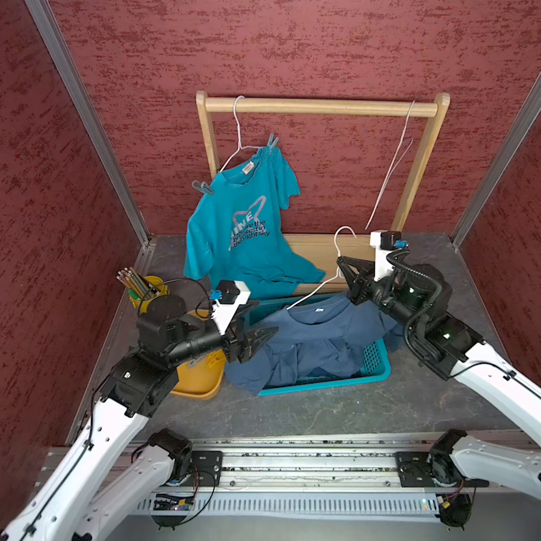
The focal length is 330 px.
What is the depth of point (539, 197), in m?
0.869
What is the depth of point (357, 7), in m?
0.714
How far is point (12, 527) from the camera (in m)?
0.387
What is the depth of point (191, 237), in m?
0.751
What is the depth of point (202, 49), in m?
0.778
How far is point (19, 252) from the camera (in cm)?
68.2
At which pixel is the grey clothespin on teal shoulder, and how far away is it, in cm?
(204, 187), 71.1 cm
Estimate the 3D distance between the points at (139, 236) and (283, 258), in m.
0.555
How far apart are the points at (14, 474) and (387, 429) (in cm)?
82.9
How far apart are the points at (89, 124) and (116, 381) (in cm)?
76.2
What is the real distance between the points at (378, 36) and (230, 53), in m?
0.350
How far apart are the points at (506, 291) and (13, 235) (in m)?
1.281
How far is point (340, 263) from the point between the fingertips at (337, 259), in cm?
1.4
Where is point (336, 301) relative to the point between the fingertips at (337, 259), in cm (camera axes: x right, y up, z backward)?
0.2, -9.4, -4.1
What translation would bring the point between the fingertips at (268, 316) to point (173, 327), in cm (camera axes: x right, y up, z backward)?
-13.3, 0.5, 14.7
